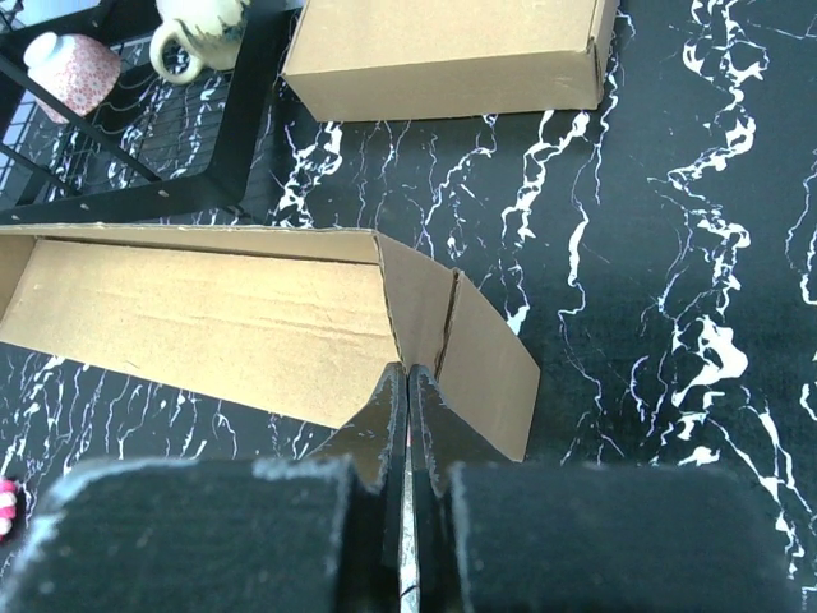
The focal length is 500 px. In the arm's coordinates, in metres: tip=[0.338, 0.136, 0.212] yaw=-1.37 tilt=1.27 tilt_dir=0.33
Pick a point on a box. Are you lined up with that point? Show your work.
Box: at (378, 60)
Going straight down, the gripper lands at: (510, 433)
Gap right in the picture ≈ -0.079 m
Gap up in the picture ≈ 0.289 m
Picture right, in the arm's axes = (cos(yaw), sin(yaw)) = (cos(-1.37), sin(-1.37)) = (0.199, -0.980)
Picture up, in the arm's axes = (-sin(yaw), cos(yaw)) = (0.980, 0.199)
Move = gap right × picture right + gap up × picture up = -0.079 × (0.199, -0.980) + 0.289 × (0.980, 0.199) = (0.267, 0.135) m
New position = tip + move = (0.338, 0.136) + (0.267, 0.135) = (0.605, 0.271) m
Distance to move = √(0.267² + 0.135²) = 0.299 m
Lined up (within 0.02 m)? 0.299 ≥ 0.02, so no
